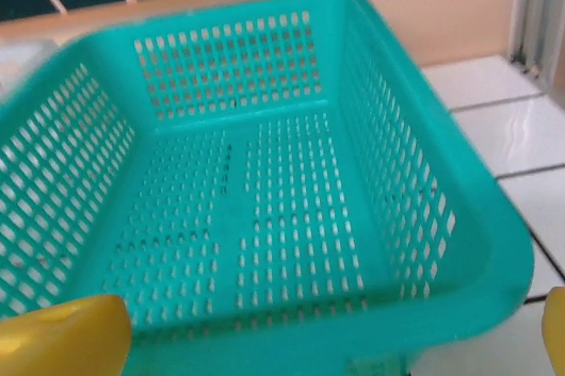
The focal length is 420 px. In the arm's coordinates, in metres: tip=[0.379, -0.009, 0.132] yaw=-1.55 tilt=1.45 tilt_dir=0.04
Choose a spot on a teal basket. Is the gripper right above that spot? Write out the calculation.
Teal basket: at (251, 169)
Going straight down, the gripper lands at: (344, 371)
Gap right in the picture ≈ -0.078 m
Gap up in the picture ≈ 0.228 m
Picture right, in the arm's axes = (cos(yaw), sin(yaw)) = (cos(-1.55), sin(-1.55)) = (0.021, -1.000)
Picture up, in the arm's axes = (-sin(yaw), cos(yaw)) = (1.000, 0.021)
Move = gap right × picture right + gap up × picture up = -0.078 × (0.021, -1.000) + 0.228 × (1.000, 0.021) = (0.226, 0.083) m
Goal = tip + move = (0.379, -0.009) + (0.226, 0.083) = (0.605, 0.074) m
Distance to move = √(0.226² + 0.083²) = 0.241 m
Lined up (within 0.02 m)? 0.241 ≥ 0.02, so no
